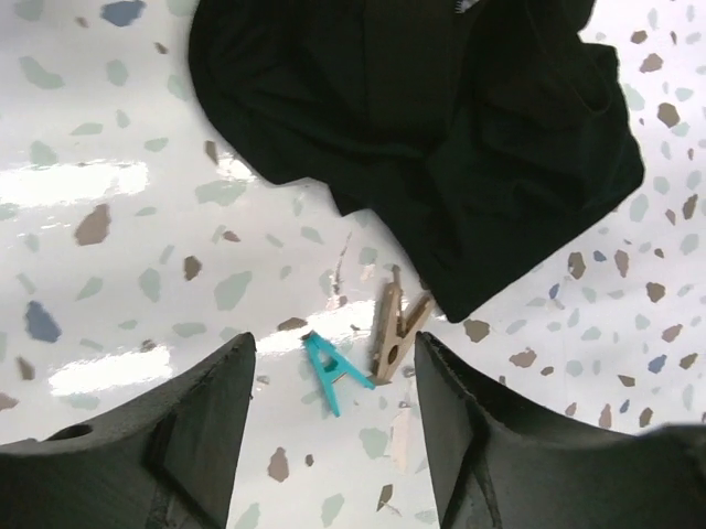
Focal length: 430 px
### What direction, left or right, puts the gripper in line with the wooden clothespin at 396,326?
right

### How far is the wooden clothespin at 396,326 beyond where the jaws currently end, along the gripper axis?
6.2 cm

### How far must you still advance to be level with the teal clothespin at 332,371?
3.8 cm

